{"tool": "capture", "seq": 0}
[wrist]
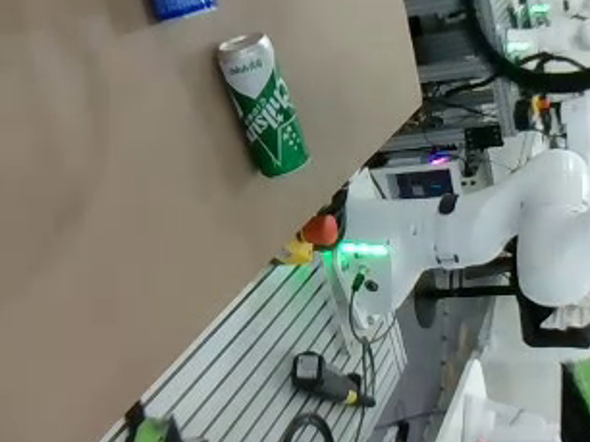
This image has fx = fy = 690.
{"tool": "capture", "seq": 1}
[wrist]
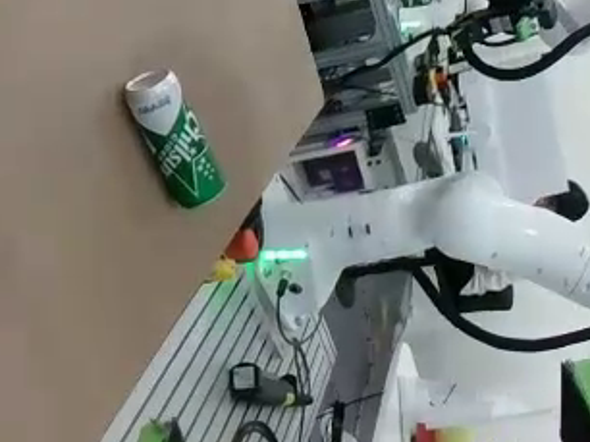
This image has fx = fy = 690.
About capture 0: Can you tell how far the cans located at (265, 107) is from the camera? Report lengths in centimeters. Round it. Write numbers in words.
sixty-four centimetres
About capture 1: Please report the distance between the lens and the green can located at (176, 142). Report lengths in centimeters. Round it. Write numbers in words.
sixty-four centimetres
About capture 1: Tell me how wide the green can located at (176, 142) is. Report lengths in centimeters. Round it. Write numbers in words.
six centimetres
